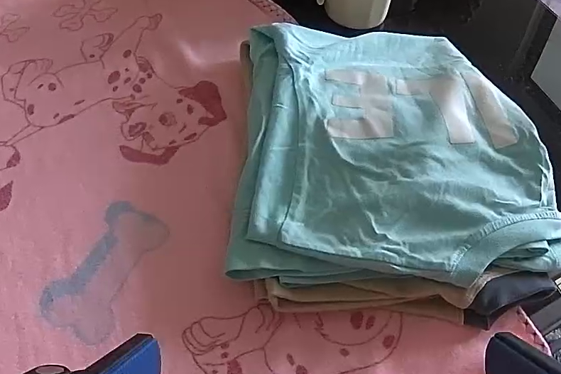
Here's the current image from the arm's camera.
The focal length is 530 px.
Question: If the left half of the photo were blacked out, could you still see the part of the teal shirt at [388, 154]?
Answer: Yes.

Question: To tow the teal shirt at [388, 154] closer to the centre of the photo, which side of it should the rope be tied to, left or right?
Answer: Left.

